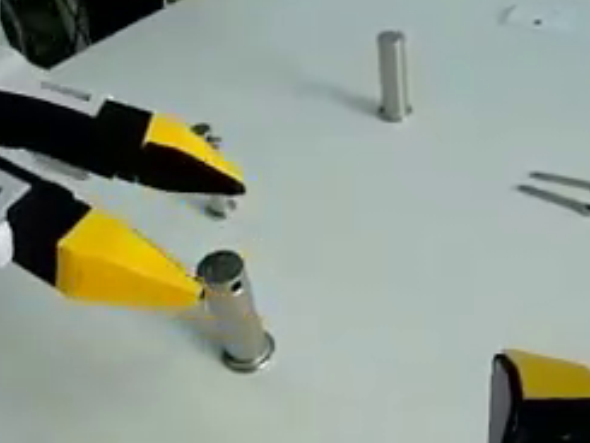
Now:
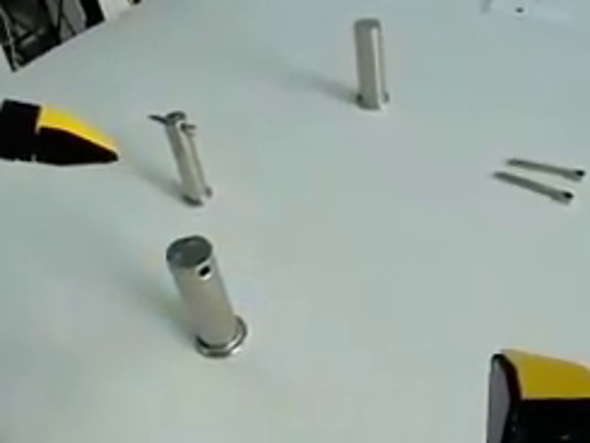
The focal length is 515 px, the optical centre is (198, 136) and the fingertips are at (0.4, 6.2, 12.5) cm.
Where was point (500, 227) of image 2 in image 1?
[520, 242]
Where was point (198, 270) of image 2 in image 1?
[230, 286]
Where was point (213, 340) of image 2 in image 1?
[240, 355]
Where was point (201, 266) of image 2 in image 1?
[232, 281]
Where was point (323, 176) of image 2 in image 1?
[348, 190]
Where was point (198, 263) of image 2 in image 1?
[230, 279]
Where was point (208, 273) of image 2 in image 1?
[239, 288]
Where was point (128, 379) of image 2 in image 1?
[153, 393]
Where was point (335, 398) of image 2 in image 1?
[360, 411]
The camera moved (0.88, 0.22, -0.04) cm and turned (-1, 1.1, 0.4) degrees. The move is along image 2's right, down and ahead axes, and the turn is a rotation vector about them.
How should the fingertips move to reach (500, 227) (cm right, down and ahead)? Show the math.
In image 1: (520, 242)
Lens distortion: too large to triangulate
Depth by eye ≈ 24.3 cm
Right of the camera ≈ 16.5 cm
Down from the camera ≈ 5.0 cm
Offset = (right, down, depth) - fingertips = (16.5, 5.0, 24.3) - (0.4, 6.2, 12.5) = (16.1, -1.2, 11.8) cm
Between the fingers? no
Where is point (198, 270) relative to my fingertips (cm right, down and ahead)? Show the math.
In image 1: (230, 286)
Lens distortion: small
Without the rotation = (230, 286) rotated by (1, -1.1, -0.4) degrees = (221, 276)
Parallax in x = 221 - 198 = 23 px
Pixels from centre = 221 - 198 = 23 px
Depth = (focal length × move right - pixels from centre × move ahead) / parallax = (515 × 0.88 - 23 × (-0.04)) / 23 = (453.2 - (-0.92)) / 23 = 454.12 / 23 = 19.7 cm
Right of the camera ≈ 0.0 cm
Down from the camera ≈ 5.3 cm
Offset = (right, down, depth) - fingertips = (0.0, 5.3, 19.7) - (0.4, 6.2, 12.5) = (-0.4, -0.9, 7.2) cm
Between the fingers? no
